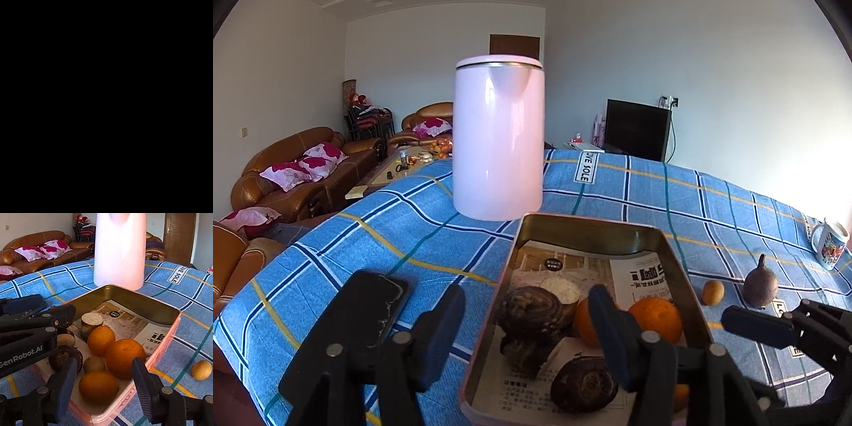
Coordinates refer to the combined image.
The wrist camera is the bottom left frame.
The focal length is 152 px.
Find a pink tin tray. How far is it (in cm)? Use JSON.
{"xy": [166, 339], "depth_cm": 16.5}
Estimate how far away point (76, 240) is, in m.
3.602
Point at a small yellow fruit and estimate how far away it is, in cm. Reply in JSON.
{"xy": [202, 369], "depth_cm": 15.6}
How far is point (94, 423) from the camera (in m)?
0.101
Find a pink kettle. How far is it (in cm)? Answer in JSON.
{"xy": [119, 246], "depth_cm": 31.4}
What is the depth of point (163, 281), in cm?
40.0
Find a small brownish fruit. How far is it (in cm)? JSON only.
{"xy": [94, 364], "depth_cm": 16.4}
